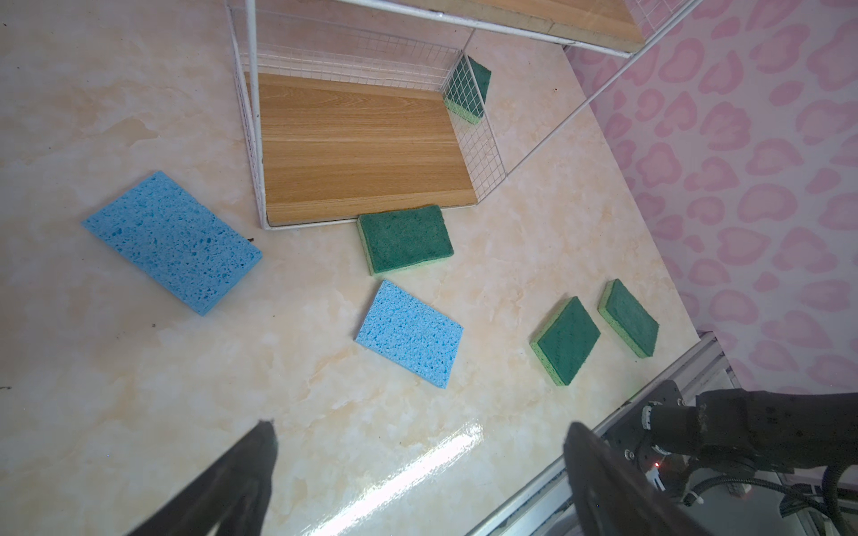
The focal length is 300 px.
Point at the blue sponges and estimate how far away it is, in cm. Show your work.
Pixel: (408, 332)
Edges: (368, 309), (455, 357)
Size in the image = sqrt((455 - 368)^2 + (357 - 309)^2) = 99 px
Real size: about 11.9 cm
Depth = focal length * real size / size in the image = 300 * 11.9 / 99 = 36.1 cm
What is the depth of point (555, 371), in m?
0.42
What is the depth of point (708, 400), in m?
0.39
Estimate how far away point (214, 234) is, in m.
0.30
